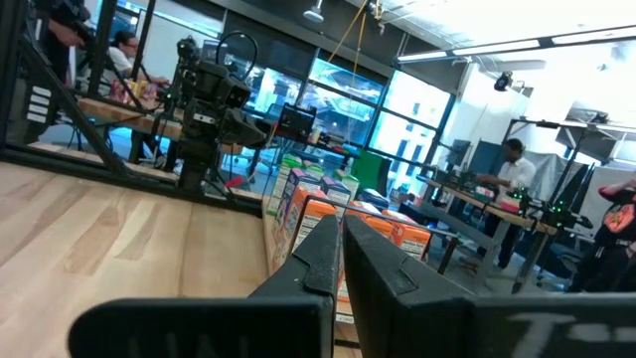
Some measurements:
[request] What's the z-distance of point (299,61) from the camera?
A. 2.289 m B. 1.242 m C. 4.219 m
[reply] C. 4.219 m
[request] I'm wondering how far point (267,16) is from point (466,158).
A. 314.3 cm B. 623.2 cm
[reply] A. 314.3 cm
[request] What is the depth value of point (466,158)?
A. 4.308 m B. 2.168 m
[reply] A. 4.308 m
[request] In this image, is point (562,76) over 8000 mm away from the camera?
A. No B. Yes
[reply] A. No
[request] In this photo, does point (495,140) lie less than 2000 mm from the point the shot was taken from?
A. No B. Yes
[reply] A. No
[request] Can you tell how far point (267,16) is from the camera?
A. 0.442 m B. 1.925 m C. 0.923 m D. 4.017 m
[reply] D. 4.017 m
